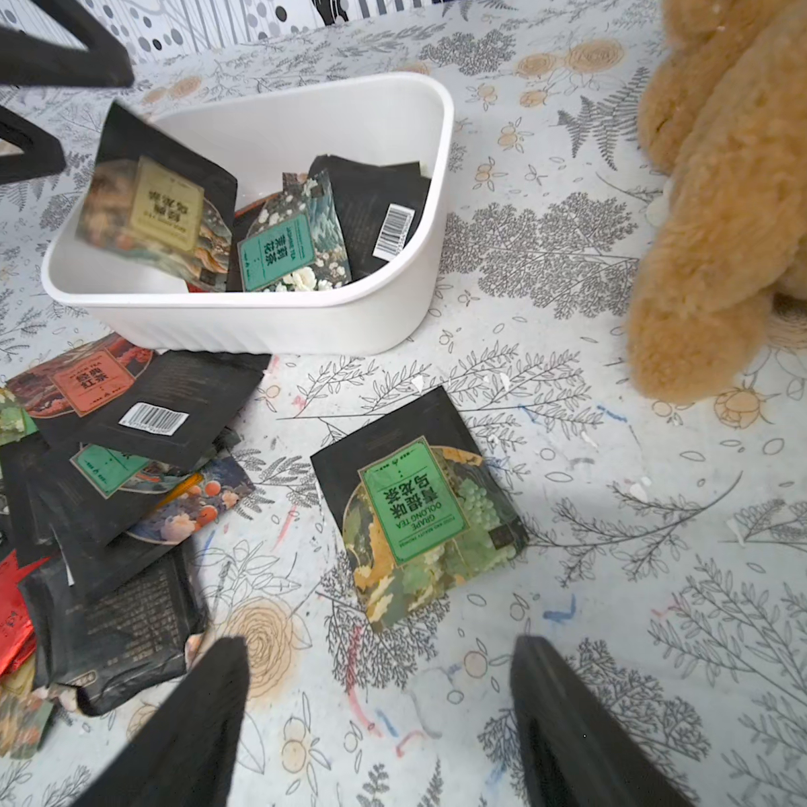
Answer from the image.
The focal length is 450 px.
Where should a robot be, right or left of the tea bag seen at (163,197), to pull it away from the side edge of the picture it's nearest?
right
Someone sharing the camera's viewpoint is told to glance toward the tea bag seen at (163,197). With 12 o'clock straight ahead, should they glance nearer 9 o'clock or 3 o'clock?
9 o'clock
